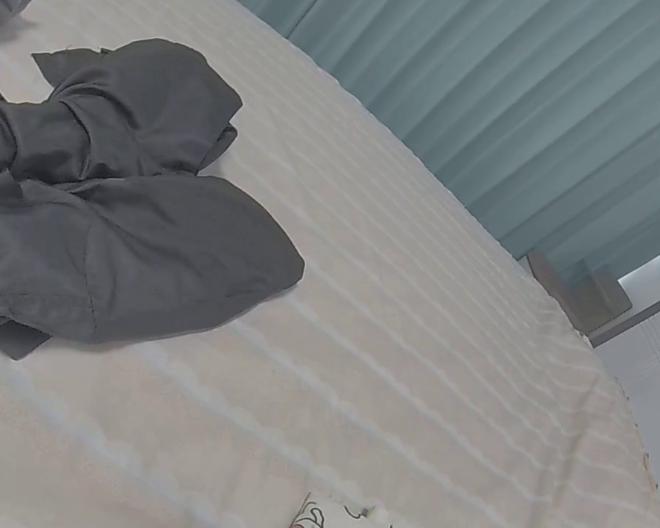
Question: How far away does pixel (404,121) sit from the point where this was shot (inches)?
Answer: 57.9 inches.

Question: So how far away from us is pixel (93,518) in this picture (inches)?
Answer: 6.9 inches.

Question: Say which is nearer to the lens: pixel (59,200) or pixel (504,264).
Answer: Pixel (59,200).

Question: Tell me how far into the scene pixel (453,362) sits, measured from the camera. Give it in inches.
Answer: 21.6 inches.

